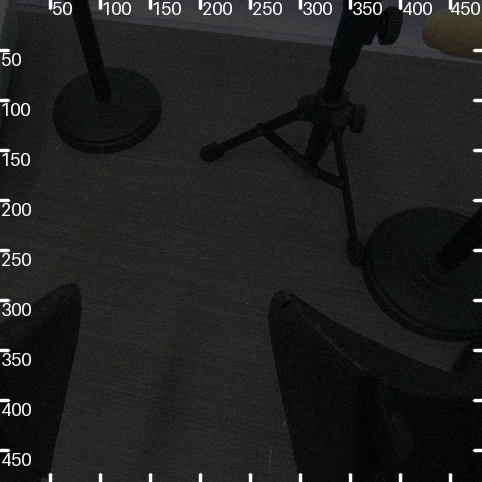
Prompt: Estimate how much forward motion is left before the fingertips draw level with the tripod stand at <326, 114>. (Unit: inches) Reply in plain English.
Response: To be level with the tripod stand at <326, 114>, the gripper must still advance 7.8 in.

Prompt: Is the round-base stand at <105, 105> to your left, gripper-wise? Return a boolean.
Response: True

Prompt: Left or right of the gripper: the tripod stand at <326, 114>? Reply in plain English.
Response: With respect to the fingers, the tripod stand at <326, 114> is located on the right.

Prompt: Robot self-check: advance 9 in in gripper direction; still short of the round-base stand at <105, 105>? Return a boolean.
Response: True

